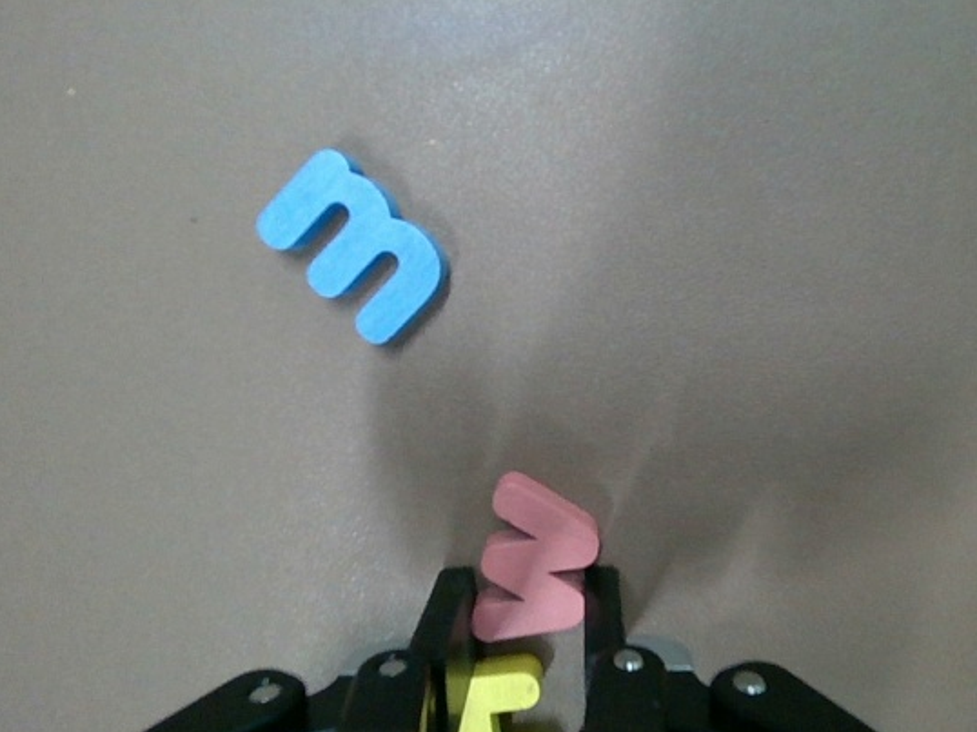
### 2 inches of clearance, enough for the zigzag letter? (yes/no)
Yes.

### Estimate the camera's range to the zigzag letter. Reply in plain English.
In this image, the depth of the zigzag letter is roughly 6 inches.

